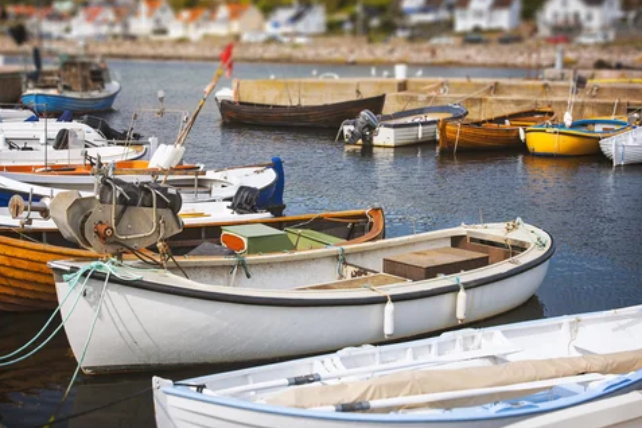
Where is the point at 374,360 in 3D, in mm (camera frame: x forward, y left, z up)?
(8383, -522, -1418)

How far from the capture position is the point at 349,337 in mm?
9894

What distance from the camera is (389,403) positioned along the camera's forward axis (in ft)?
23.7

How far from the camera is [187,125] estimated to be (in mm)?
10959

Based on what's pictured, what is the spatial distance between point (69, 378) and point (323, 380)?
11.3ft

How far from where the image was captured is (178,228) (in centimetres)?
914

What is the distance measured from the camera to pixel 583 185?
22.5m

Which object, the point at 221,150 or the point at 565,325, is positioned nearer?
the point at 565,325

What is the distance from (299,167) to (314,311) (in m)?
16.2

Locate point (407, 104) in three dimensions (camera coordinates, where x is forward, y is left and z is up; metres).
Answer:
(35.82, -3.56, 4.54)

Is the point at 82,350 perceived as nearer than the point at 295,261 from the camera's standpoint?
Yes

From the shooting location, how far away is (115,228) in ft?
28.6

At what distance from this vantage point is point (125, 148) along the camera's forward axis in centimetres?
1845

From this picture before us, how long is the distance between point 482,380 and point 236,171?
10.4m

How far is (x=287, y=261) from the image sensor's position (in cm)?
1087

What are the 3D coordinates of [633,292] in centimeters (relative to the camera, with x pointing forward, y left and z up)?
(1322, -474, -120)

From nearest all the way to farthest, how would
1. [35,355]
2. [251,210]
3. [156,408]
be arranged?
[156,408] → [35,355] → [251,210]

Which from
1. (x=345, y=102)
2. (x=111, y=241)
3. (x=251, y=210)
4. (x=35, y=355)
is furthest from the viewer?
(x=345, y=102)

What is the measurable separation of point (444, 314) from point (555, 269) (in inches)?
174

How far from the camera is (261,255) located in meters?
10.8

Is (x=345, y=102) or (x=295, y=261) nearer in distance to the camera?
(x=295, y=261)

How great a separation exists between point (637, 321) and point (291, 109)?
25476mm

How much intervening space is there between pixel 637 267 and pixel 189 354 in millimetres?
8475
